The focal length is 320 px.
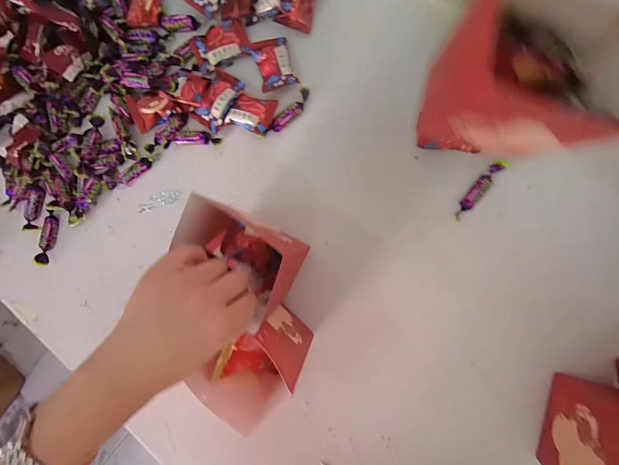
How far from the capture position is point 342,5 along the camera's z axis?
416 millimetres

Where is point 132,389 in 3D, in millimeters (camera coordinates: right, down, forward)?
(-120, 106, 219)

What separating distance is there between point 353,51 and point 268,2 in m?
0.122

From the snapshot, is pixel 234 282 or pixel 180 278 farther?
pixel 234 282

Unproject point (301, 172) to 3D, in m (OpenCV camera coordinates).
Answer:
(-0.010, -0.079, 0.420)

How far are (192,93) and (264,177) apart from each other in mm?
133

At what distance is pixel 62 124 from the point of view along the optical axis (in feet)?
1.462

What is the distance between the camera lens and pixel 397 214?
1.426 feet

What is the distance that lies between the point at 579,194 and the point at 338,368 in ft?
1.183

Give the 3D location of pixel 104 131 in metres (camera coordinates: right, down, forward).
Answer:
(-0.284, -0.141, 0.450)

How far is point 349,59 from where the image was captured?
416 mm

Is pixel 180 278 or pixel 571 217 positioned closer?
pixel 180 278

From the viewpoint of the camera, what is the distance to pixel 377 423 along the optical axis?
1.262 ft

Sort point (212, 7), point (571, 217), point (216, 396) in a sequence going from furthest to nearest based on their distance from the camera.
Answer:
point (212, 7) > point (571, 217) > point (216, 396)

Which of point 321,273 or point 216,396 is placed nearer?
point 216,396

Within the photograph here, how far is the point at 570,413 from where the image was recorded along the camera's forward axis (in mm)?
313

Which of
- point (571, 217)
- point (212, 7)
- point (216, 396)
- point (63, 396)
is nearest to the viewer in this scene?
point (63, 396)

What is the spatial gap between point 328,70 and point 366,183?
0.509 feet

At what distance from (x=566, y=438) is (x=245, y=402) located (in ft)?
1.056

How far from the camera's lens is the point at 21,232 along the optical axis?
449 millimetres

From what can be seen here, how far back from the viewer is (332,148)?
1.375 ft

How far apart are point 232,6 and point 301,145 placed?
0.643 feet

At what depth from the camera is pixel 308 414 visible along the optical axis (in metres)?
0.395
